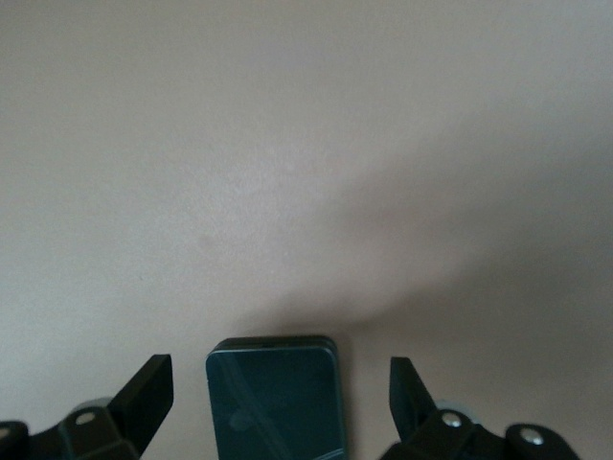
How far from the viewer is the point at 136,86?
21.5cm

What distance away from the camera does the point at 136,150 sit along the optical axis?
0.715ft

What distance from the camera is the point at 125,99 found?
0.709 feet

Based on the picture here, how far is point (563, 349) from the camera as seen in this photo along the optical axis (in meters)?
0.192

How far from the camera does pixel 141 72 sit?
8.40 inches

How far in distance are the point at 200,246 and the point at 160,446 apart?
0.131m

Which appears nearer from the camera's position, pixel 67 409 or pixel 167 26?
pixel 167 26

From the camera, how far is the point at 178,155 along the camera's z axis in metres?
0.214

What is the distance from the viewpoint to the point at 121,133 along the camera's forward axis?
0.219m

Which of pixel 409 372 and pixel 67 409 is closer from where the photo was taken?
pixel 409 372

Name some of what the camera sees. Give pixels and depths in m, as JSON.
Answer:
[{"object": "small black phone", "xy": [276, 399], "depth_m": 0.203}]

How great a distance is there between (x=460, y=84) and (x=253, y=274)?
150 mm

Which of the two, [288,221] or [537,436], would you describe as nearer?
[537,436]

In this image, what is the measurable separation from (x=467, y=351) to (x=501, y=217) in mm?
74

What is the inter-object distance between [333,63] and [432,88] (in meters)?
0.053

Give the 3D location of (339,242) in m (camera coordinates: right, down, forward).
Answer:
(0.017, 0.006, 0.205)

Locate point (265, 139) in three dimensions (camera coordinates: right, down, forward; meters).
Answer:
(-0.024, -0.051, 0.206)

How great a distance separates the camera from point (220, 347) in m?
0.208
